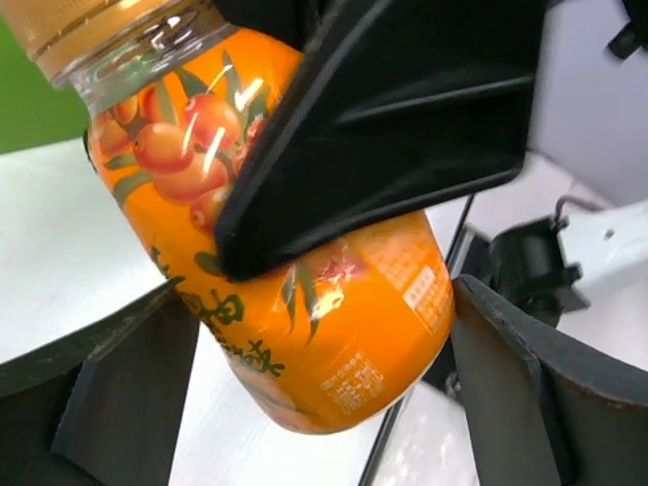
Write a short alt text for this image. Black gripper holding a bottle with an orange label decorated with berries.
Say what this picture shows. The picture shows a bottle with an orange, berry-decorated label held between black gripper fingers above a white surface.
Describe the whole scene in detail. Black gripper fingers hold a tilted bottle with a gold-coloured cap and a bright orange label showing orange berries, green leaves and dark green writing. Behind it is a white surface, with a patch of green at the upper left. On the right, blurry black and white equipment stands in front of a pale wall.
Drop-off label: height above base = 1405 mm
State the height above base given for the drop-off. The height above base given for the drop-off is 1405 mm.
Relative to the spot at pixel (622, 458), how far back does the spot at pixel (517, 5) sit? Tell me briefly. Something like 2.0 in.
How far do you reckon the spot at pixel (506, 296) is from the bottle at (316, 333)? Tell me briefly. Approximately 14.1 in.
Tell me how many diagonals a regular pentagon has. A regular pentagon has five diagonals.
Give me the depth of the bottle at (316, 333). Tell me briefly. Roughly 4.6 in from the viewpoint.
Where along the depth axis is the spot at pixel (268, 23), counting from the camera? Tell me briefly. Maybe 5.4 in.
